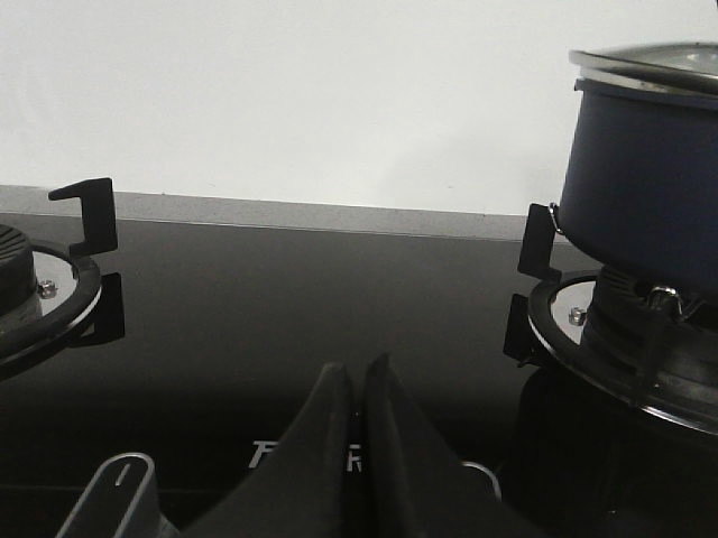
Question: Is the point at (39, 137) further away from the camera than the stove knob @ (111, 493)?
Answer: Yep.

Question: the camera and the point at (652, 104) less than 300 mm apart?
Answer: Yep.

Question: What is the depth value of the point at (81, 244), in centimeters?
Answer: The point at (81, 244) sits about 36 cm away.

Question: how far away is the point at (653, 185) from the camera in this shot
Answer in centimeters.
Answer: Estimated at 25 cm.

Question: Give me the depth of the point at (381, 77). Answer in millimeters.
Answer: Looks like 523 mm.

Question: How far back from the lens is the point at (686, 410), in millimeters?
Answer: Maybe 258 mm.

